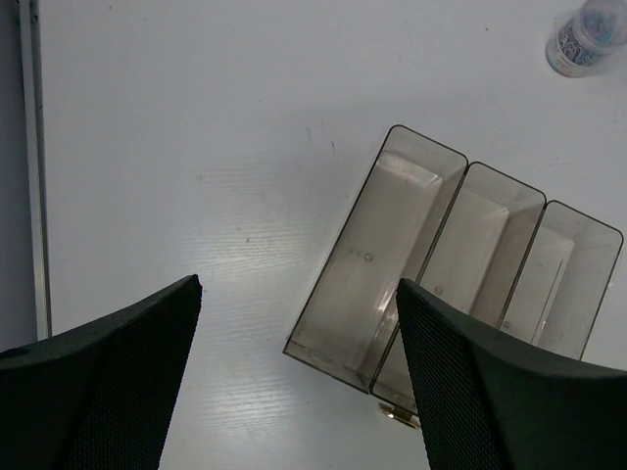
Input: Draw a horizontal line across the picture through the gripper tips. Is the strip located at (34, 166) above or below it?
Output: In the picture, the strip located at (34, 166) is above the gripper tips.
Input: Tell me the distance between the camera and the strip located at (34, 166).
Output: Seen from the camera, the strip located at (34, 166) lies at a depth of 38.8 cm.
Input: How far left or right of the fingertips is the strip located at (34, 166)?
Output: I need to move sideways to line up with the strip located at (34, 166), and the move is 28.1 cm left.
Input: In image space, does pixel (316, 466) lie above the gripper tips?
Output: No.
